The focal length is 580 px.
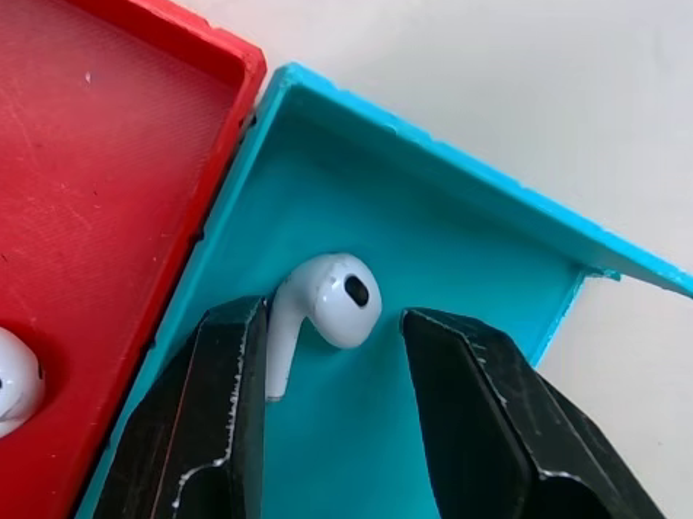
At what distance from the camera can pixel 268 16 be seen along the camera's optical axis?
0.100 m

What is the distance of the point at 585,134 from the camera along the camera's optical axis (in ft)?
0.383

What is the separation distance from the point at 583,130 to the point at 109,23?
0.088 metres

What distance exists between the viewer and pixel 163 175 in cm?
9.5

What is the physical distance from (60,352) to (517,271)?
0.084 metres

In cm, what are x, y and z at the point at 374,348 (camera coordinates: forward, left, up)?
(10.7, -0.5, -1.6)

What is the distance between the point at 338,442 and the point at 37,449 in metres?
0.054

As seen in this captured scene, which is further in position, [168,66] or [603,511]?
[168,66]

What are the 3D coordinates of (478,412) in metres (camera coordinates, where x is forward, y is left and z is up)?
(0.071, -0.016, -0.019)

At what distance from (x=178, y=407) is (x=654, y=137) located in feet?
0.348

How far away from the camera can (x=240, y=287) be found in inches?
3.86

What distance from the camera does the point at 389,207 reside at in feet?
0.338

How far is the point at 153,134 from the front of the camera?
0.094 m

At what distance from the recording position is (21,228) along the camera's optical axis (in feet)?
0.303

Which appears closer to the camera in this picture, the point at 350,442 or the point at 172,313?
the point at 172,313

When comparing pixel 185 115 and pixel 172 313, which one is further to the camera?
pixel 185 115

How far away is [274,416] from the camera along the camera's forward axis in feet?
0.337
